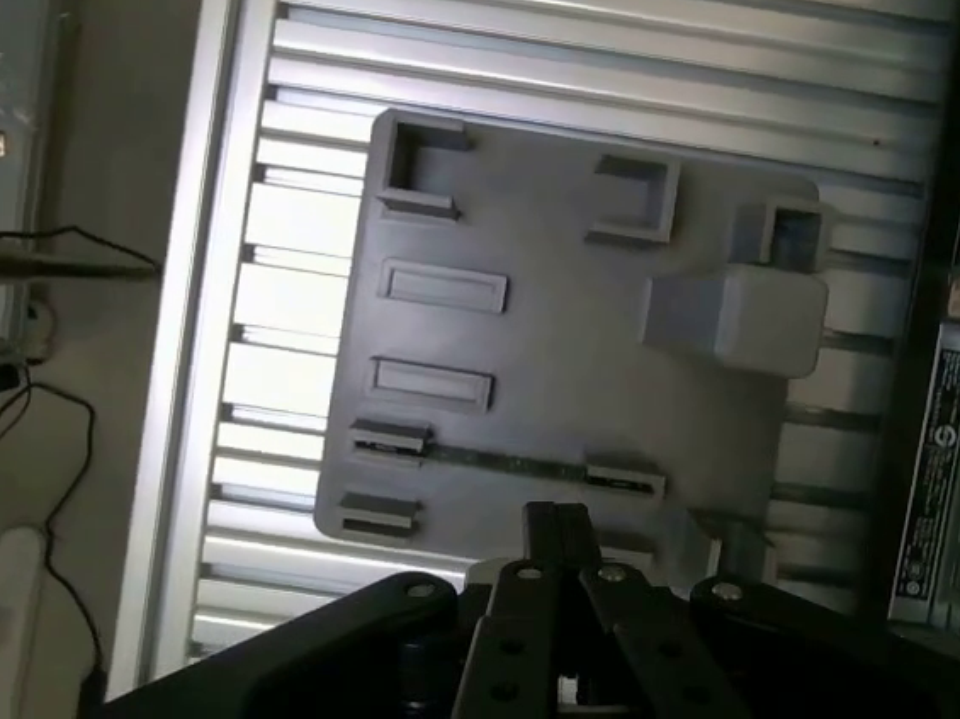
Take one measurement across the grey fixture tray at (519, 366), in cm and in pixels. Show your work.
Real size ≈ 21.4 cm
Opposite edges: (346, 322), (785, 385)
Size in pixels = √((785 - 346)² + (385 - 322)²) = 443 px
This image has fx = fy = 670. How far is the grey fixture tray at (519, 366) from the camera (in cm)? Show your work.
Depth = focal length · real size / size in pixels = 670 · 21.4 / 443 = 32.4 cm
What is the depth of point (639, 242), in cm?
29.9
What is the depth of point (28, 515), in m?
1.220
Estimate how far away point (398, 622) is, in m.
0.093
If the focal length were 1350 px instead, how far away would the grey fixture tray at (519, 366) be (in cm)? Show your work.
Depth = focal length · real size / size in pixels = 1350 · 21.4 / 443 = 65.2 cm
